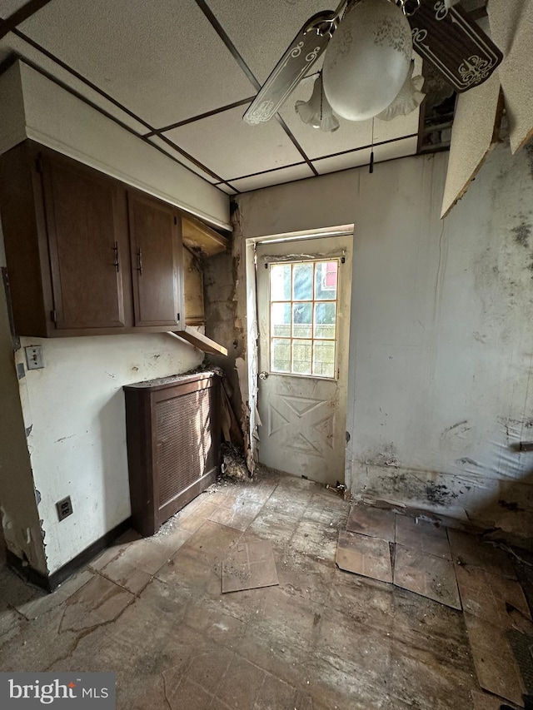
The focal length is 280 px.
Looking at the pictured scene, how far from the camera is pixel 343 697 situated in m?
1.12

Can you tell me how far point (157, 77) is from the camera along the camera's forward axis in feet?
3.98

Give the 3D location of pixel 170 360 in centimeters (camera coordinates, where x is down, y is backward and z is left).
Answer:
(5, -231, 81)

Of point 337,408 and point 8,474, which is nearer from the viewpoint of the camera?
point 8,474

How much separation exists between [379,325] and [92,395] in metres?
2.03

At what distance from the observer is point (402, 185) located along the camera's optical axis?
194cm

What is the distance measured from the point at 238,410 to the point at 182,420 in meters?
0.68

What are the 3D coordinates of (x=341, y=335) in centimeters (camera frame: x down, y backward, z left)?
(-17, -236, -64)

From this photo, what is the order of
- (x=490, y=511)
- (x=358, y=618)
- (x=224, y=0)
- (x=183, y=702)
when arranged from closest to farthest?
(x=224, y=0) < (x=183, y=702) < (x=358, y=618) < (x=490, y=511)

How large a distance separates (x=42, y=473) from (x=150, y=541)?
0.87 meters

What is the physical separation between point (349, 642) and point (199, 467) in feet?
4.95

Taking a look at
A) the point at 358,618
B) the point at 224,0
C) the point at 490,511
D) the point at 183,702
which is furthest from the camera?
the point at 490,511

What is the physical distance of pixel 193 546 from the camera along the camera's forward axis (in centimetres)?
186

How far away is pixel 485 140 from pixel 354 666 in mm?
2121

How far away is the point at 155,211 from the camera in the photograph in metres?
1.81

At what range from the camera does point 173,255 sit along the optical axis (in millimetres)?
1953

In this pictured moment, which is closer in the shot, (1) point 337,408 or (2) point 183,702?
(2) point 183,702

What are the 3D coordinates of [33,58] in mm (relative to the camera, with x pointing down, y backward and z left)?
(-1208, -1126, 948)

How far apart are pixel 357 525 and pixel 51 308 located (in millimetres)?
2372

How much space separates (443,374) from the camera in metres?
1.96

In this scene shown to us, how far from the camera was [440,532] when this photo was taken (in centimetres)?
197

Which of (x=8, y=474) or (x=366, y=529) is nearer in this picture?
(x=8, y=474)

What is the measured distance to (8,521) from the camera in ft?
5.36
